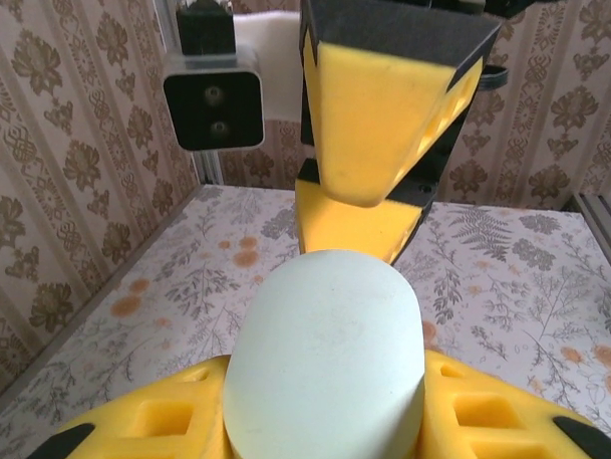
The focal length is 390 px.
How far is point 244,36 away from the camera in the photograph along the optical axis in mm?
167

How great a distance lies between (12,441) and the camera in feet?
1.309

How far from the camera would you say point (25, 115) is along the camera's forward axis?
1.533 feet

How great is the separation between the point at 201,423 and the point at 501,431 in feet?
0.156

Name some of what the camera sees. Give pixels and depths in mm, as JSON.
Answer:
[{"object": "mint charging case", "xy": [326, 369], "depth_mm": 73}]

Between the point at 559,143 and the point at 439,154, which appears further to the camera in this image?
the point at 559,143

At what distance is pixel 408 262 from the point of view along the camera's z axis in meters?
0.580

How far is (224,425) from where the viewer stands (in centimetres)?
6.9

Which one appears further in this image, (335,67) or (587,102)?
(587,102)

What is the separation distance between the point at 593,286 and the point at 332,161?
576mm

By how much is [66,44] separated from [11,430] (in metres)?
0.459

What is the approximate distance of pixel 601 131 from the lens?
24.73 inches

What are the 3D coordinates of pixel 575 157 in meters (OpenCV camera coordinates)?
(0.468, -0.125, 0.661)

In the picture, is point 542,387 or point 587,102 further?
point 587,102

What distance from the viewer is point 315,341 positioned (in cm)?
7.8

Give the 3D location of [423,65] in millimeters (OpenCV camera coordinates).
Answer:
(28, -39, 92)

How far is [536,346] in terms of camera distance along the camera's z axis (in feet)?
1.466

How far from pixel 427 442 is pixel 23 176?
0.551 meters
